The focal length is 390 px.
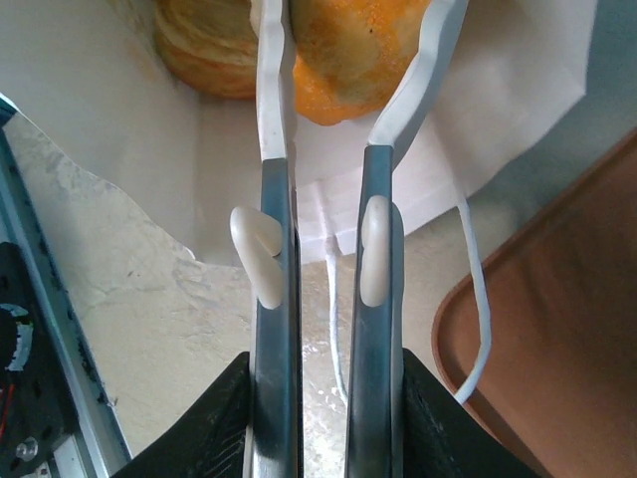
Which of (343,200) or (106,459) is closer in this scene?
(343,200)

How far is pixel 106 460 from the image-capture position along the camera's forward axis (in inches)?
10.39

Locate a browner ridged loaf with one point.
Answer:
[204,50]

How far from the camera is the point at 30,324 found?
12.27 inches

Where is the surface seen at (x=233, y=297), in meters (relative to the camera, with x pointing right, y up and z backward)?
(-0.056, -0.040, -0.258)

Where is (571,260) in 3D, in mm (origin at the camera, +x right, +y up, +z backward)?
(123, -11, -187)

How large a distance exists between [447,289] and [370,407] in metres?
0.146

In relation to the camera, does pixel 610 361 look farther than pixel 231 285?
No

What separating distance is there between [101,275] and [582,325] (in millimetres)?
326

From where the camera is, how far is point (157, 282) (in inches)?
11.29

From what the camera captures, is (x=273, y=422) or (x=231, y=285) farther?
(x=231, y=285)

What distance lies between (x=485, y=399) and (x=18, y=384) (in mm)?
334

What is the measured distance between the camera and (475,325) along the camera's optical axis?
7.68 inches

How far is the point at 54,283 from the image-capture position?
33.7cm

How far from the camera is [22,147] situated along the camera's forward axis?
0.409 metres

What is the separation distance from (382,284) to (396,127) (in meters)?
0.037

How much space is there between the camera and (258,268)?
0.081 metres

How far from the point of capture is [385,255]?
3.27 inches
